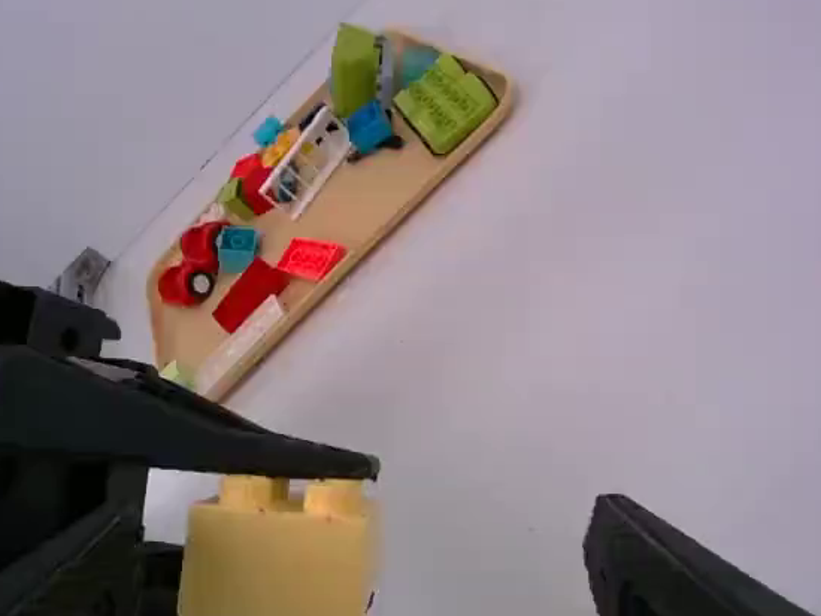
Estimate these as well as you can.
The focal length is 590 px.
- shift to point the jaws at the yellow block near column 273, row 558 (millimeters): 17 to the left, 11 down
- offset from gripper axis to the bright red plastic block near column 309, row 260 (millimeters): 45 to the left, 90 down
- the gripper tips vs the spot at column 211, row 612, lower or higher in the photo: higher
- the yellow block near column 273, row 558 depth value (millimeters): 104
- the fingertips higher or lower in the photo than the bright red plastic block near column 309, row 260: lower
